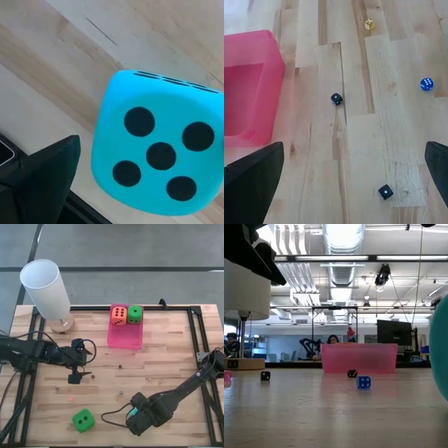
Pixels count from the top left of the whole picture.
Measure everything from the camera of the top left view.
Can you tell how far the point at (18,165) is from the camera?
approximately 7.7 cm

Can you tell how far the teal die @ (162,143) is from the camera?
approximately 11.3 cm

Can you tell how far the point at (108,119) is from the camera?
approximately 11.5 cm

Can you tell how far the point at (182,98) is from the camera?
approximately 10.6 cm

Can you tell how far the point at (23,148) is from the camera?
approximately 23.7 cm

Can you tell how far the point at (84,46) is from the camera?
approximately 19.3 cm

